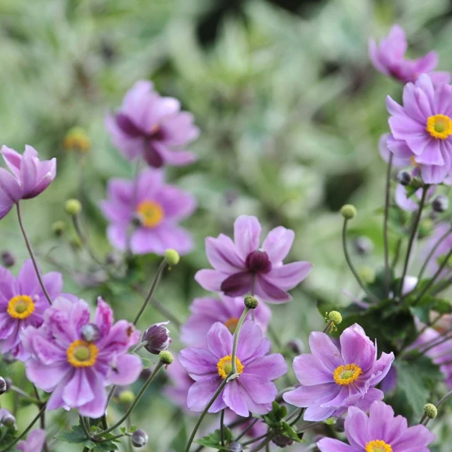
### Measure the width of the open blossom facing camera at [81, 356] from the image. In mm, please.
58 mm

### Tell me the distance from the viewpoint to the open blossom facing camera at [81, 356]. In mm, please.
671 mm

